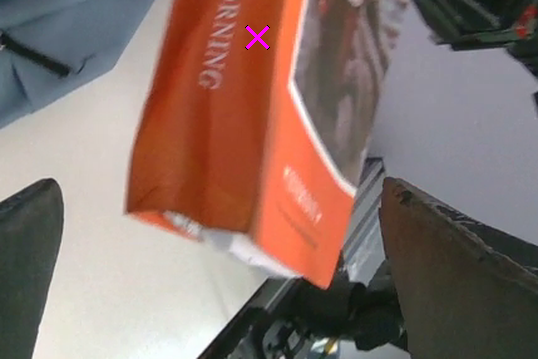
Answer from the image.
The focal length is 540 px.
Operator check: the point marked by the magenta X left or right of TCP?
Right.

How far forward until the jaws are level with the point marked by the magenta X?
0.033 meters.

